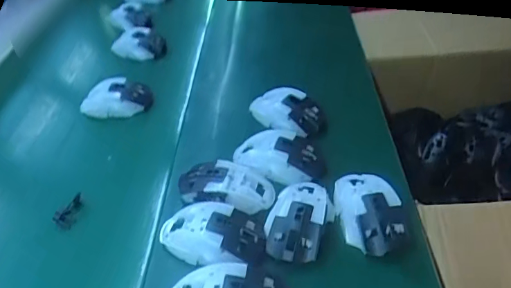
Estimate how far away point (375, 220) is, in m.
0.456
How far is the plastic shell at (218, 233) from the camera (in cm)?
45.4
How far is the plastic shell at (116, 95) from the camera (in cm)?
72.4
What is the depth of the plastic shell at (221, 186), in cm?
51.7
